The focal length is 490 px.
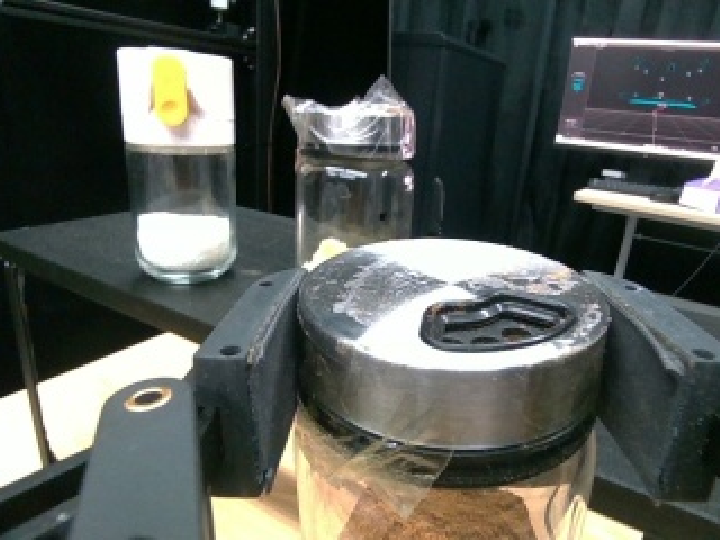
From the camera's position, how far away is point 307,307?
83 millimetres

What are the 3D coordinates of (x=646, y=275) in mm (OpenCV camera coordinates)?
(1035, 20, 1679)

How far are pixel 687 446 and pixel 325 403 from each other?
0.053 metres

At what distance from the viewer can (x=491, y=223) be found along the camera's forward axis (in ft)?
7.111

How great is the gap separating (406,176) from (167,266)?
155 mm

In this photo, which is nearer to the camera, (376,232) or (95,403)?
(376,232)

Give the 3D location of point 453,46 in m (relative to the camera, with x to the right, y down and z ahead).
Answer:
(0.294, -0.701, 1.505)

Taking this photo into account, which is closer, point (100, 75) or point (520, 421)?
point (520, 421)

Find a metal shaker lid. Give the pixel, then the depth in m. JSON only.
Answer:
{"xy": [453, 327], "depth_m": 0.076}

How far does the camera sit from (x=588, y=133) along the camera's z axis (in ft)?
5.302

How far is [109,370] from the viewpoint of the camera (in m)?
0.610

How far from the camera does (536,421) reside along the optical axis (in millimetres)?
68

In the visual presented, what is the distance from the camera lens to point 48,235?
38.6cm

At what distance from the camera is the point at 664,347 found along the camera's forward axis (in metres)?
0.068

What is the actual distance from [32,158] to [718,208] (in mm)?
1658

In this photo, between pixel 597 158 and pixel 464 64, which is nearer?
pixel 464 64

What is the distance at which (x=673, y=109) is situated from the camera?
1473mm

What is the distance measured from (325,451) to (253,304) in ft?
0.087
